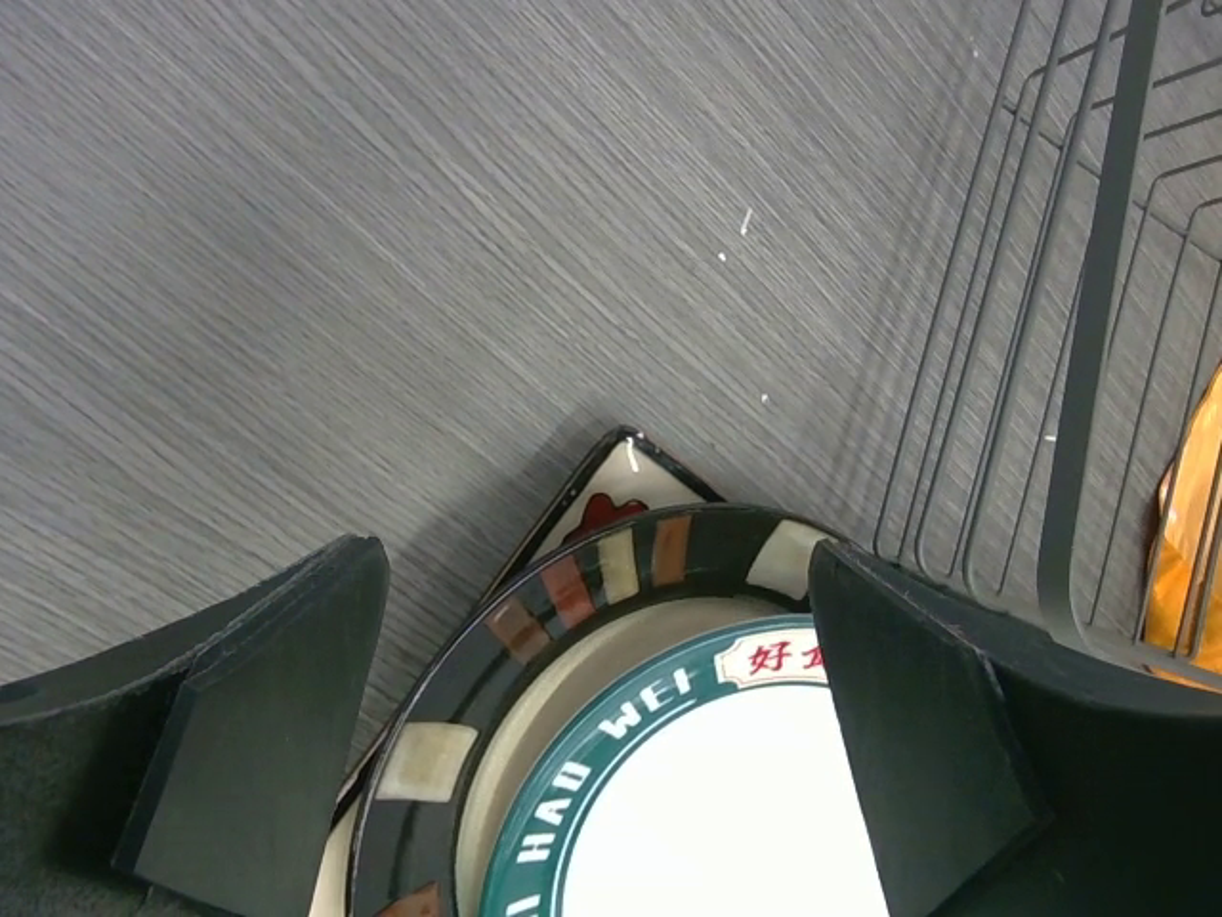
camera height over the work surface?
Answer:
24.6 centimeters.
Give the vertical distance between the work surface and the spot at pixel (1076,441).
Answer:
11.0 centimeters.
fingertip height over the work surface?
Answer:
10.7 centimeters.
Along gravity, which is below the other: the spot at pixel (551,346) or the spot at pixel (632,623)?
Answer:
The spot at pixel (551,346).
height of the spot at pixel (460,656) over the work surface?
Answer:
3.7 centimeters.
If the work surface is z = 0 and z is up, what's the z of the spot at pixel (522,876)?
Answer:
3.4 centimeters.
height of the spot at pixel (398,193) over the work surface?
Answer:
0.0 centimeters.
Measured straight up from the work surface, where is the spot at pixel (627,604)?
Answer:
2.8 centimeters.
